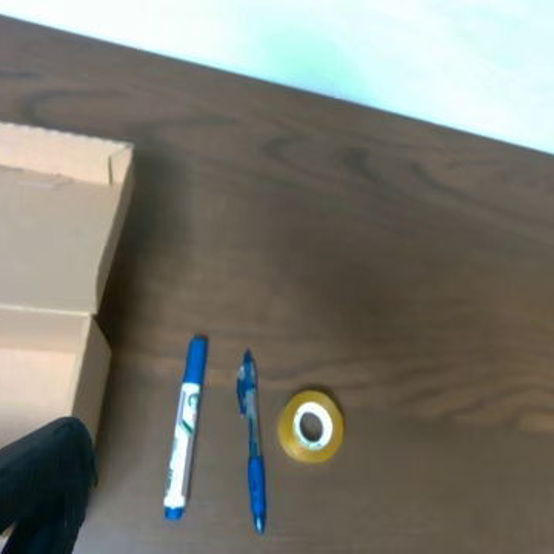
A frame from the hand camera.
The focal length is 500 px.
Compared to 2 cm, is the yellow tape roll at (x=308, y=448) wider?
yes

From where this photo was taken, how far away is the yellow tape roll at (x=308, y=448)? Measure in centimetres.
~41.2 cm

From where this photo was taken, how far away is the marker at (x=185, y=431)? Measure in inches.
~15.6 in

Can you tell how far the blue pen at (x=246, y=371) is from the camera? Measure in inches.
~17.2 in

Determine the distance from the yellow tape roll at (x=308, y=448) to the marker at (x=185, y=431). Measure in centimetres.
~10.0 cm

